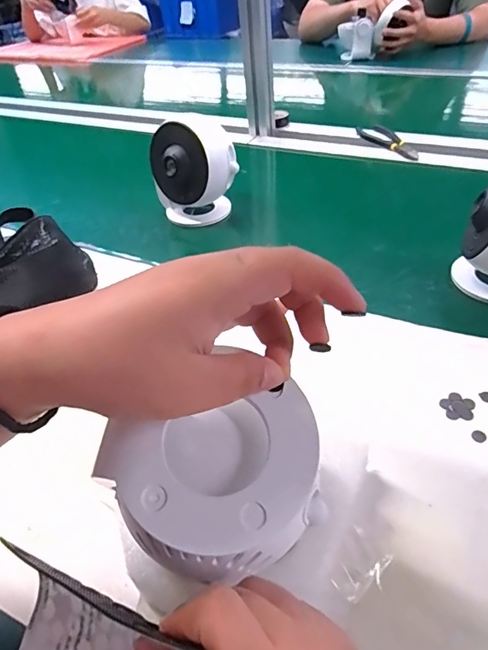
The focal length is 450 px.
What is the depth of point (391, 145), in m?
0.78
